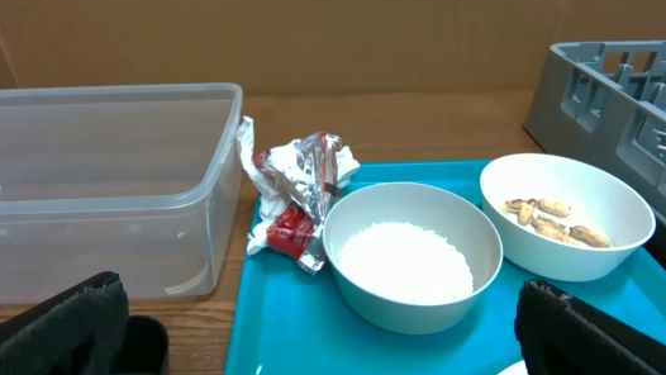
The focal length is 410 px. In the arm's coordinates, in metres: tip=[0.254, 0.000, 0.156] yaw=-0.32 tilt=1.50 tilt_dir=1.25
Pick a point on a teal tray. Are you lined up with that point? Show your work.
Teal tray: at (300, 336)
Where the gripper would land if lowered straight down: below the picture
Offset right in the picture ≈ -0.015 m
Offset up in the picture ≈ 0.107 m
Picture right, in the arm's axes = (cos(yaw), sin(yaw)) = (cos(-0.32), sin(-0.32)) = (0.949, -0.315)
Picture up, in the arm's axes = (-sin(yaw), cos(yaw)) = (0.315, 0.949)
Move = offset right × picture right + offset up × picture up = -0.015 × (0.949, -0.315) + 0.107 × (0.315, 0.949) = (0.019, 0.106) m
Goal = tip + move = (0.254, 0.000) + (0.019, 0.106) = (0.273, 0.106) m
Length of the move = √(0.019² + 0.106²) = 0.108 m
Lined up (within 0.02 m)? 0.108 ≥ 0.02, so no
